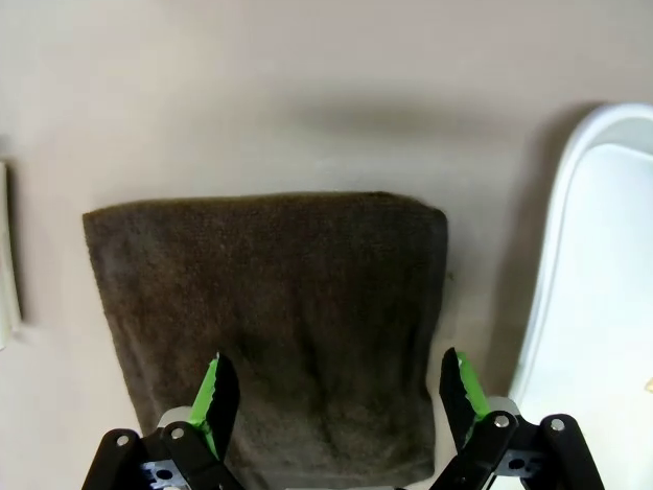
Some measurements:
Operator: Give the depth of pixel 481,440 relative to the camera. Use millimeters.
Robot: Approximately 77 millimeters
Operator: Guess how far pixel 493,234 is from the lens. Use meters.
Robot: Approximately 0.153 meters
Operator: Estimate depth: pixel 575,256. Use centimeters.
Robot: Approximately 14.5 centimeters
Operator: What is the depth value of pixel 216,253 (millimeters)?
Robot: Approximately 161 millimeters
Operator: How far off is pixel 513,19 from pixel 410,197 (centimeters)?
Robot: Approximately 9.6 centimeters
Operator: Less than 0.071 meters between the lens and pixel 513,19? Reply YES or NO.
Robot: NO
